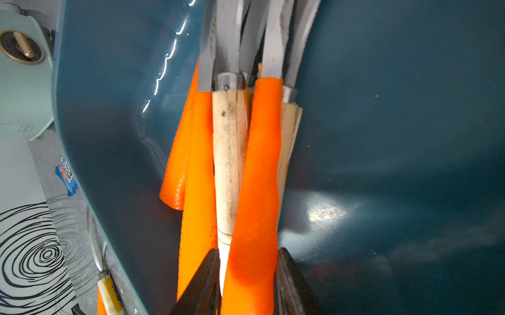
The curved grey metal blade located at (277, 36) is positioned to the gripper's right.
The gripper is lined up with the shallow dark teal plastic tray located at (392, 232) once it moves 82mm right and 6mm up.
Along where the gripper points, the separation between its tips and the shallow dark teal plastic tray is 11mm.
For the fingertips to be even with the curved grey metal blade located at (277, 36), the arm must advance 42mm.
